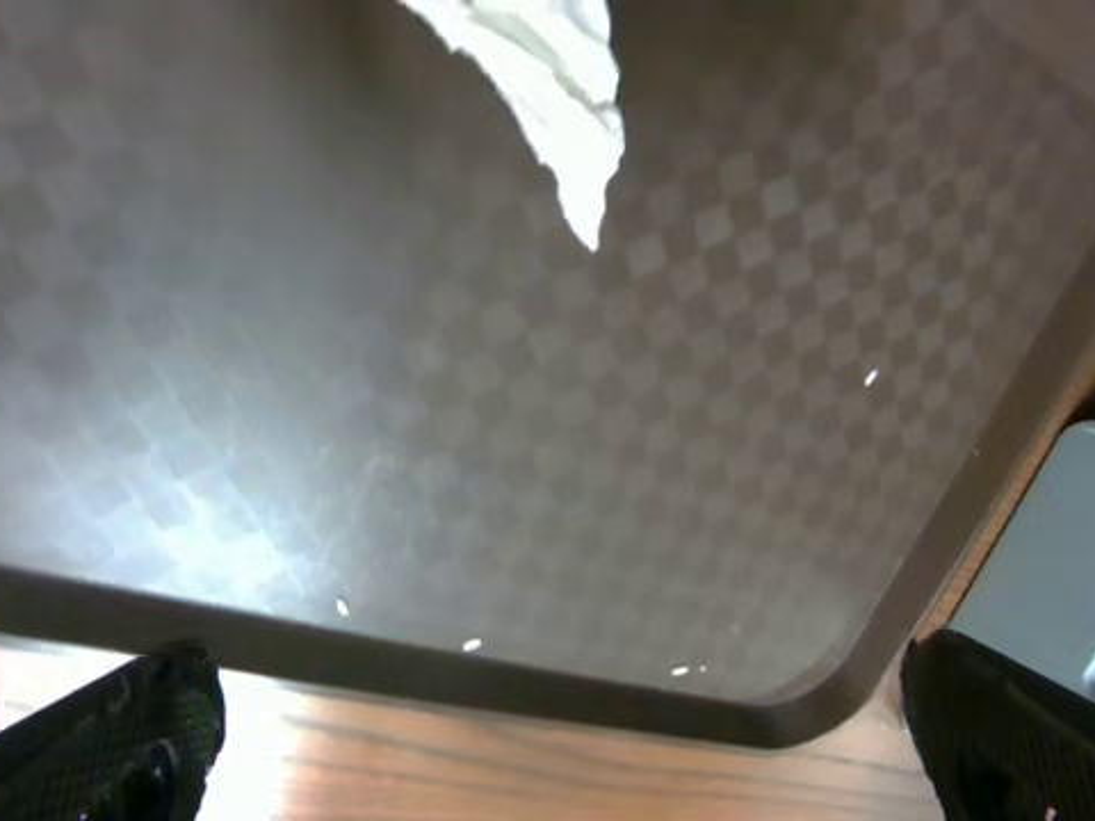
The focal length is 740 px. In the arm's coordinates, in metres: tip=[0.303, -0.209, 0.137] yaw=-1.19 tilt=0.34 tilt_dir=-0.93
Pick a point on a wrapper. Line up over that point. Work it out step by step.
Wrapper: at (541, 80)
Where the gripper would land: (397, 358)
Offset right in the picture ≈ 0.039 m
Offset up in the picture ≈ 0.077 m
Picture right, in the arm's axes = (cos(yaw), sin(yaw)) = (cos(-1.19), sin(-1.19)) = (0.372, -0.928)
Picture up, in the arm's axes = (-sin(yaw), cos(yaw)) = (0.928, 0.372)
Move = offset right · picture right + offset up · picture up = 0.039 · (0.372, -0.928) + 0.077 · (0.928, 0.372) = (0.086, -0.008) m
Goal = tip + move = (0.303, -0.209) + (0.086, -0.008) = (0.389, -0.217) m
Length of the move = √(0.086² + (-0.008)²) = 0.086 m
Lined up to begin with (within 0.02 m)? 0.086 ≥ 0.02, so no
